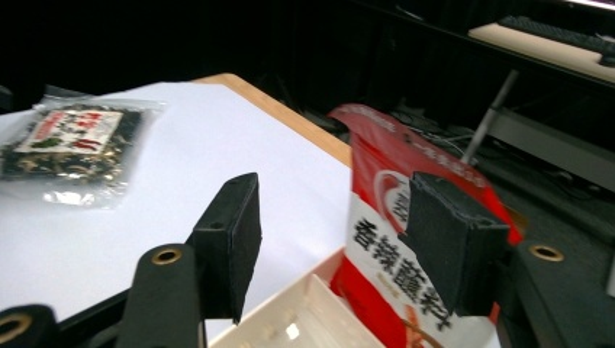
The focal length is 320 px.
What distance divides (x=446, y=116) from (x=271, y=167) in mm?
1853

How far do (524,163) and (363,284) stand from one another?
1.995 meters

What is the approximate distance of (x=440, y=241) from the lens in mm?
81

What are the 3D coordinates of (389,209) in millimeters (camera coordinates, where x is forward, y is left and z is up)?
(250, -65, -28)

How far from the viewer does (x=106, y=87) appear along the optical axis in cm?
106.5

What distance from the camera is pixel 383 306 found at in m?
0.264

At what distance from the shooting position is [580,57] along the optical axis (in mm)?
982

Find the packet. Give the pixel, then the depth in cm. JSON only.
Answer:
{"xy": [376, 245], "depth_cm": 27.4}

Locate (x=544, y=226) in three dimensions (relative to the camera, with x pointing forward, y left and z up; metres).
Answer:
(1.458, -1.107, -0.247)

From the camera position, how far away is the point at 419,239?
93mm

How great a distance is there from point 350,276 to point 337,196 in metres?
0.178

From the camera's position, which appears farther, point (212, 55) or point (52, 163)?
point (212, 55)

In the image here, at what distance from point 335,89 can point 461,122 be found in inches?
35.11

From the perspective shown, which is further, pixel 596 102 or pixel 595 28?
pixel 596 102

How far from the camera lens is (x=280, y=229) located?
40.4 cm

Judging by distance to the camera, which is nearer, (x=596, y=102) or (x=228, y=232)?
(x=228, y=232)

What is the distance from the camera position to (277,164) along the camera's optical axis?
1.654 feet

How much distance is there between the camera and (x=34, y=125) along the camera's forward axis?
46.6 cm
